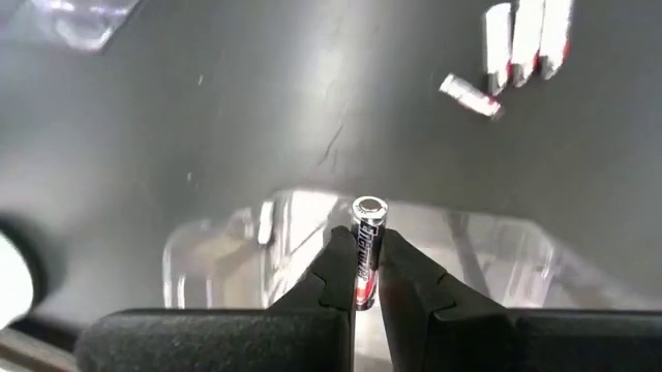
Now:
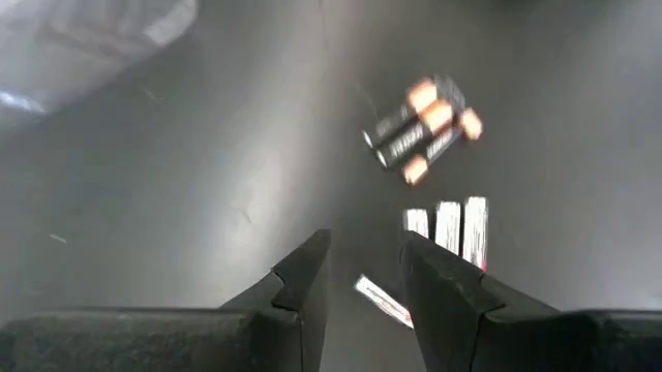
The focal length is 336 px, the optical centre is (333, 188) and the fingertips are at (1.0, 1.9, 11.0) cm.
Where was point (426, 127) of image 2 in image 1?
out of view
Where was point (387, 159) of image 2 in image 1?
out of view
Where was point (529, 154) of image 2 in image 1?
out of view
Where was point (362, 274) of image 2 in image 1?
[449, 73]
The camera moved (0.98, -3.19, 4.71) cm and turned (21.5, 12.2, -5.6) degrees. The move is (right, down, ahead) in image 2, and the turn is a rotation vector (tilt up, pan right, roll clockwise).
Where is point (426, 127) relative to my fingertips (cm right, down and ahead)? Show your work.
Same point in image 1: out of view, so can't triangulate
Depth by eye: about 19.1 cm
Right of the camera = (x - centre x) * depth / focal length = (426 - 333) * 19.1 / 336 = 5.3 cm
Down from the camera = (y - centre y) * depth / focal length = (127 - 188) * 19.1 / 336 = -3.5 cm
From the fingertips = (right, down, depth) - fingertips = (5.3, -3.5, 19.1) - (1.0, 1.9, 11.0) = (4.3, -5.4, 8.1) cm
Between the fingers? no
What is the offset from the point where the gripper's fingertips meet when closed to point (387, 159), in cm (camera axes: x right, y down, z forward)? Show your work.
Same point in image 1: out of view, so can't triangulate
Depth by eye: about 19.4 cm
Right of the camera = (x - centre x) * depth / focal length = (387 - 333) * 19.4 / 336 = 3.1 cm
Down from the camera = (y - centre y) * depth / focal length = (159 - 188) * 19.4 / 336 = -1.7 cm
From the fingertips = (right, down, depth) - fingertips = (3.1, -1.7, 19.4) - (1.0, 1.9, 11.0) = (2.1, -3.6, 8.4) cm
Between the fingers? no
